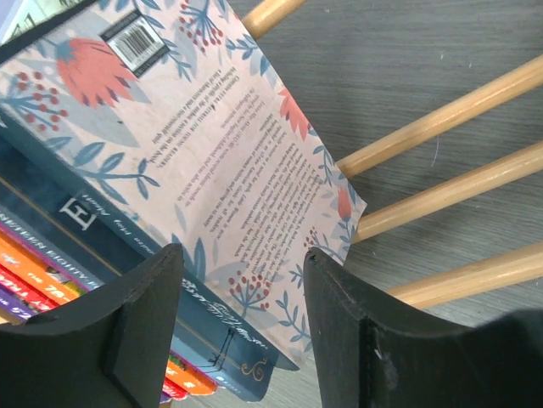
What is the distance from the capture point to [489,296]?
0.853 feet

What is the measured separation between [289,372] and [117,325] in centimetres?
28.8

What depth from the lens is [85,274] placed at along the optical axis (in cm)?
15.3

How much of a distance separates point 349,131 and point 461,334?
28.7 cm

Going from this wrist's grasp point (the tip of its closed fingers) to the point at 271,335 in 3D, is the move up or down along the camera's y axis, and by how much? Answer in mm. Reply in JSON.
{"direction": "down", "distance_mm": 48}

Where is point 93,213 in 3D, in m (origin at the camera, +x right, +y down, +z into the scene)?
(-0.078, 0.004, 0.156)

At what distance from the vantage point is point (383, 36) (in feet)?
1.003

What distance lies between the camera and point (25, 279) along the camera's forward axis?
18.1 cm

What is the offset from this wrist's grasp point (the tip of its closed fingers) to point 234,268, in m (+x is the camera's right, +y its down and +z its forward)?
(-0.006, 0.012, 0.033)

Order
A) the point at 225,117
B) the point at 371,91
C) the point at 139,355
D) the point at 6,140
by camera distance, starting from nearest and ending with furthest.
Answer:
the point at 139,355
the point at 6,140
the point at 225,117
the point at 371,91

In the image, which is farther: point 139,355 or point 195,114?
point 195,114

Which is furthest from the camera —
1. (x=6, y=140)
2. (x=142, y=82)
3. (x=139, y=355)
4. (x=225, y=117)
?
(x=225, y=117)

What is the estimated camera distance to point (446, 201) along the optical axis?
23.9 centimetres

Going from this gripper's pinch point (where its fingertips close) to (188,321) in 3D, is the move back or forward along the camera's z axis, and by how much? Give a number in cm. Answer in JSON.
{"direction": "forward", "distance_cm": 3.2}

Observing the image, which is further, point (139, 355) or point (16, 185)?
point (16, 185)

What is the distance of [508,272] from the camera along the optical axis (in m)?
0.177

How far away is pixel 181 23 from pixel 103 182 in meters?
0.091

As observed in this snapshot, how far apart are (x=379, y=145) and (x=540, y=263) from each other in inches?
4.65

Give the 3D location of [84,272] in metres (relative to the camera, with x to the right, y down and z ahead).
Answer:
(-0.080, 0.029, 0.152)

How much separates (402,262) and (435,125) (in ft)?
0.349

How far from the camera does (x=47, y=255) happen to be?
14.9 centimetres

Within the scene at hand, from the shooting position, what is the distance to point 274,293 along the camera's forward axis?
0.197 metres

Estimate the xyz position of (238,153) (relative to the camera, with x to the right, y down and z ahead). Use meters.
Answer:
(-0.018, -0.027, 0.194)

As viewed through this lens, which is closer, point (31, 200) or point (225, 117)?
point (31, 200)

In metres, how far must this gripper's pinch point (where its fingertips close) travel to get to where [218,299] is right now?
0.038

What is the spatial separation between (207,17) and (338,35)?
0.171 metres

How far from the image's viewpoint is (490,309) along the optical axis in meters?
0.260
